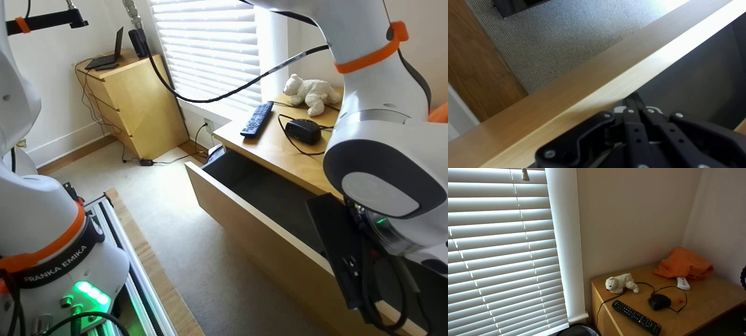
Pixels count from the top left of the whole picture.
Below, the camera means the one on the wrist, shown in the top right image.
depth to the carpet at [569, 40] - 81.4 cm.
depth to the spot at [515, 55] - 73.7 cm.
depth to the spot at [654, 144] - 9.4 cm.
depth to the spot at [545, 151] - 8.7 cm.
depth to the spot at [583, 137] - 9.7 cm.
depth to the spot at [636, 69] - 15.3 cm.
